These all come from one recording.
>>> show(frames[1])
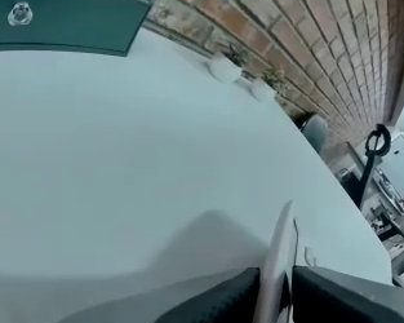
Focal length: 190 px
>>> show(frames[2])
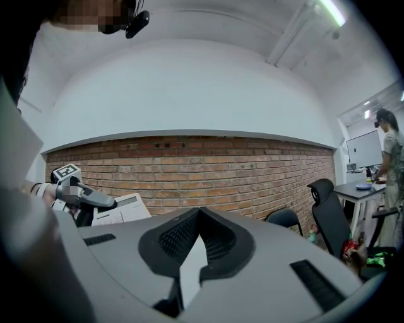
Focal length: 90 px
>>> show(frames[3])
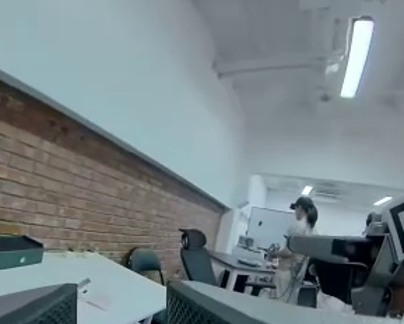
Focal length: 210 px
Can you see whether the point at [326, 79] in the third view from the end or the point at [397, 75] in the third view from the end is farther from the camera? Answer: point at [397, 75] in the third view from the end
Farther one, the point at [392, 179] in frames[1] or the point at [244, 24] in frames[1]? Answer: point at [392, 179] in frames[1]
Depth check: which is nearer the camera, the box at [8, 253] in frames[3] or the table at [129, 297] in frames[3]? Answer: box
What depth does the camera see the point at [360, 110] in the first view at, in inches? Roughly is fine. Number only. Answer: 45
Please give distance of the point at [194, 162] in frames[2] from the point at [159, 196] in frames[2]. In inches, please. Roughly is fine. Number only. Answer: 14
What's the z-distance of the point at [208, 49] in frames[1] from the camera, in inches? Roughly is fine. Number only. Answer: 17
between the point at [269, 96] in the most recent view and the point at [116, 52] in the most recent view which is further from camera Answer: point at [269, 96] in the most recent view
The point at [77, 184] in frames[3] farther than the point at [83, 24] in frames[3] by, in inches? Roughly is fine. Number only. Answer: 7
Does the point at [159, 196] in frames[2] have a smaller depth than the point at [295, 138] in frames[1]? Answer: no
